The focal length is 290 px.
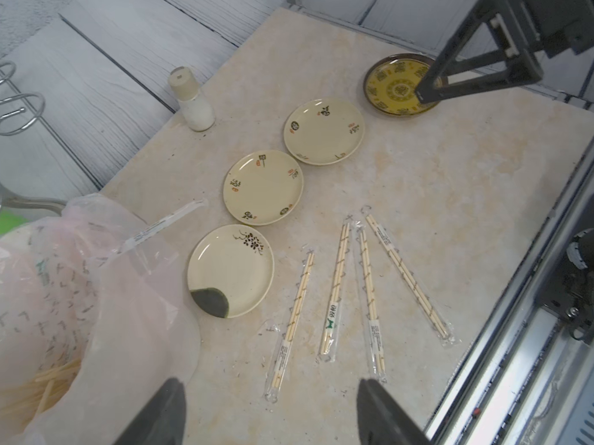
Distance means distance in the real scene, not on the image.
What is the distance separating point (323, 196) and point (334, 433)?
1.082 ft

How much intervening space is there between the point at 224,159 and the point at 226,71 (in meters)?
0.24

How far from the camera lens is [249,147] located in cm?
57.9

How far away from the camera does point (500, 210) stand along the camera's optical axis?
1.589ft

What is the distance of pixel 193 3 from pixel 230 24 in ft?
0.37

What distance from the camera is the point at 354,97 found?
0.60 m

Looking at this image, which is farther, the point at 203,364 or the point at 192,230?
the point at 192,230

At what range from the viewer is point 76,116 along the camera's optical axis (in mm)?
497

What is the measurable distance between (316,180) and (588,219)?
0.37 m

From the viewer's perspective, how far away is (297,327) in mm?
434

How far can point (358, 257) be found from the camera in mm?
470

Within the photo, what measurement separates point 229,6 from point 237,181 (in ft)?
1.34

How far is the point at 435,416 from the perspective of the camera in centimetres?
38.1

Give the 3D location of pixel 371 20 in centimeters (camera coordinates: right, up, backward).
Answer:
(16.6, 43.5, -69.7)

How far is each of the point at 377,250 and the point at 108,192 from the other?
1.781 feet

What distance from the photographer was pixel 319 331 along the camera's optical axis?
42.9cm

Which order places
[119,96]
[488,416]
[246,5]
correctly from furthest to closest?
[246,5]
[119,96]
[488,416]

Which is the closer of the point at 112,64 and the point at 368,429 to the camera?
the point at 368,429

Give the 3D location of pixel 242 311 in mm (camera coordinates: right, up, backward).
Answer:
(-84, -129, -432)

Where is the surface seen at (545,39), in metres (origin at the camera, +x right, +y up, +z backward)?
(0.149, 0.105, -0.197)

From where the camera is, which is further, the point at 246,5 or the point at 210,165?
the point at 246,5

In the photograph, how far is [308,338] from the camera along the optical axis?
1.398ft

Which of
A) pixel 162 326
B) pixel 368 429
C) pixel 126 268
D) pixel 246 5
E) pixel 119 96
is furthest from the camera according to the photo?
pixel 246 5
